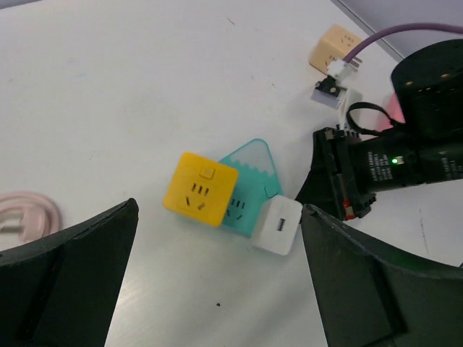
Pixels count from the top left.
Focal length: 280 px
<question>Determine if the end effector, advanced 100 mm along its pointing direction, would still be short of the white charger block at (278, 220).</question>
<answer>no</answer>
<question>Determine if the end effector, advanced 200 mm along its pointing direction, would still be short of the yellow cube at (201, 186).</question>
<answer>no</answer>
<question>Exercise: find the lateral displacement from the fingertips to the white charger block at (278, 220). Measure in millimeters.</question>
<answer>55 right</answer>
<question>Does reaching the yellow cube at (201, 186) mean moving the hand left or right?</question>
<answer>left</answer>
